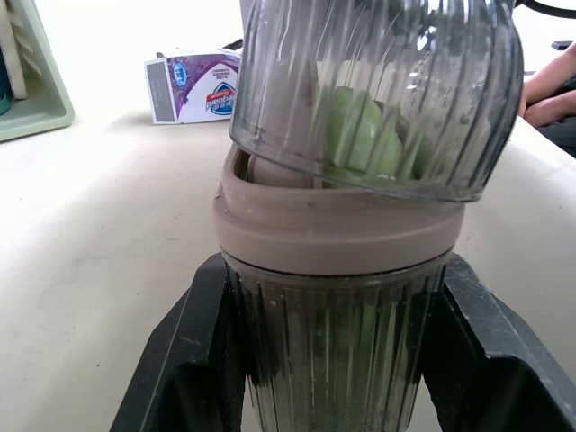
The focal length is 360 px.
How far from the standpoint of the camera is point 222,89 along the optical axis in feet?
1.040

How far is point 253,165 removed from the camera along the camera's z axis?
6.2 centimetres

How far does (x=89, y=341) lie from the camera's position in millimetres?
135

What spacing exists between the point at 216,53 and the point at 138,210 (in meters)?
0.169

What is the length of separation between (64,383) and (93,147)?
0.231 m

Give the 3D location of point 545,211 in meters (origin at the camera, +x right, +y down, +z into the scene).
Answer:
(0.134, -0.005, 0.185)

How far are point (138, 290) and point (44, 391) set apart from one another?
4.8 centimetres

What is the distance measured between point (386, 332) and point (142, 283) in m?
0.127

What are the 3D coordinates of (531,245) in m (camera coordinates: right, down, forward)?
(0.112, 0.012, 0.164)

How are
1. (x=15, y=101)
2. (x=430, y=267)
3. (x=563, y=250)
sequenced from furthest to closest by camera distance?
(x=15, y=101) → (x=563, y=250) → (x=430, y=267)

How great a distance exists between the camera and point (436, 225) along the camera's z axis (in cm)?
5.8

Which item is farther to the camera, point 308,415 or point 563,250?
point 563,250

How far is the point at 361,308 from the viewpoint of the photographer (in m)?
0.061

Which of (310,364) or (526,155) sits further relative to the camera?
(526,155)

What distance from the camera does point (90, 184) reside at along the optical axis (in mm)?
240

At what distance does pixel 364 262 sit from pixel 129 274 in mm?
140

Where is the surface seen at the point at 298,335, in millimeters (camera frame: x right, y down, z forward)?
(1, 21, 64)

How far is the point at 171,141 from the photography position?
29.3 centimetres

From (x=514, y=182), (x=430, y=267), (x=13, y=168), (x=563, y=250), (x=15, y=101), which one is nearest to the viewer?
(x=430, y=267)

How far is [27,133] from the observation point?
0.328 m

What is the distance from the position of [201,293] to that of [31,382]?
100mm

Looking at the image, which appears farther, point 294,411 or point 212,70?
point 212,70

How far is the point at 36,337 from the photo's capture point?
13.9 centimetres
